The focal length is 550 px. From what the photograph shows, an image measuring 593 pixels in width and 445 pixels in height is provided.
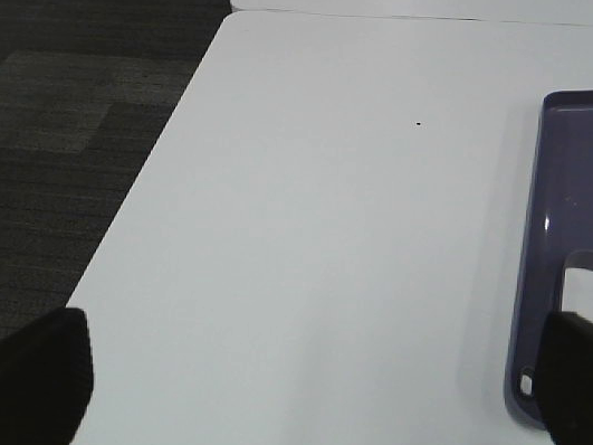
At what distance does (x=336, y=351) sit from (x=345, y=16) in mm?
443

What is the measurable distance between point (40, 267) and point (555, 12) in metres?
1.323

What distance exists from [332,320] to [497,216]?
16.9 cm

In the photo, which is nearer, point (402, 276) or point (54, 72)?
point (402, 276)

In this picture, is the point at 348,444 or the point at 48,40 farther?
the point at 48,40

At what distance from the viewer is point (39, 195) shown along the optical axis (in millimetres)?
1634

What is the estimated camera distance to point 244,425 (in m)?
0.362

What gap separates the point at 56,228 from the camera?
154.7 cm

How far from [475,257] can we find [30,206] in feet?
4.865

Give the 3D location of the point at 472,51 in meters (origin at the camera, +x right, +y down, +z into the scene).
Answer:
(0.195, -0.189, 0.600)

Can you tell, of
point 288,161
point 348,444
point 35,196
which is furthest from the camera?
point 35,196

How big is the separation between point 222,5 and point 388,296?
6.825 ft

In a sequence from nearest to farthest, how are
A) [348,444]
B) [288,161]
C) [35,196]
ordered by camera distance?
[348,444], [288,161], [35,196]

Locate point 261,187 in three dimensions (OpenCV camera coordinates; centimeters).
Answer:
(-3.1, -3.2, 49.8)

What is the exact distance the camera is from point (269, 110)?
566mm

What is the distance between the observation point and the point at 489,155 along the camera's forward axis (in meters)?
0.501

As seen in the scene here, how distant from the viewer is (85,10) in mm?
2284

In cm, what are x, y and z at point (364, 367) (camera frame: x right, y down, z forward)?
(4.7, 9.9, 38.0)

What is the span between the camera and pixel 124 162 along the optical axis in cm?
169.1

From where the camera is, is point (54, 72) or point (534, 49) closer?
point (534, 49)

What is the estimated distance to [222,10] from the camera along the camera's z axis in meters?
2.209

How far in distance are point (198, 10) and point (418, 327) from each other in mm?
2105

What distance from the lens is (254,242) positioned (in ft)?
1.500
